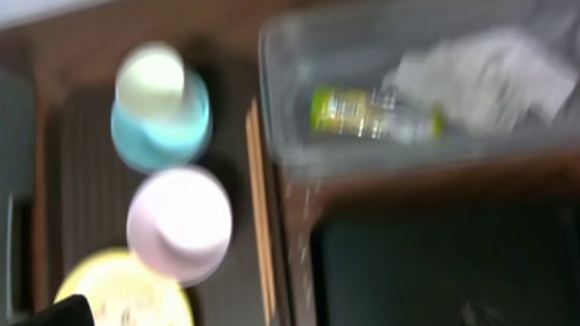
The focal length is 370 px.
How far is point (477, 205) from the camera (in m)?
0.379
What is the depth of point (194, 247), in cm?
43.3
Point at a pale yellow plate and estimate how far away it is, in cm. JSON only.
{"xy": [109, 275], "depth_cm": 44.5}
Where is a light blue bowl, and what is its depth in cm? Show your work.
Position in the image: (157, 145)
Edge pixels: (115, 147), (209, 110)
Span in pixels = sqrt((209 - 115)**2 + (147 - 110)**2) = 101 px
Physical span ~ 11.6 cm
Distance from the camera = focal length * physical span / span in pixels = 370 * 11.6 / 101 = 42.5 cm
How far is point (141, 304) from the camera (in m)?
0.433
